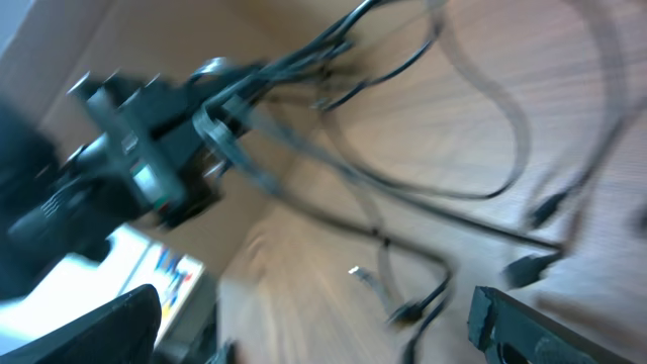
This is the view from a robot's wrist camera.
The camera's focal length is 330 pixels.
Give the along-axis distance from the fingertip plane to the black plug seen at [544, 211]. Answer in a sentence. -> That'd be 12.8 cm.
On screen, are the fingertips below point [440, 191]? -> Yes.
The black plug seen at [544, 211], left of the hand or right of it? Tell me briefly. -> Right, no doubt.
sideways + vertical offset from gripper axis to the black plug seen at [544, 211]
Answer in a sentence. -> Move the gripper 15.7 cm to the right and 4.3 cm down.
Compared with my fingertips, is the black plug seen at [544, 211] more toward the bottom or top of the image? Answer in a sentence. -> The black plug seen at [544, 211] is nearer the top of the image than the fingertips.
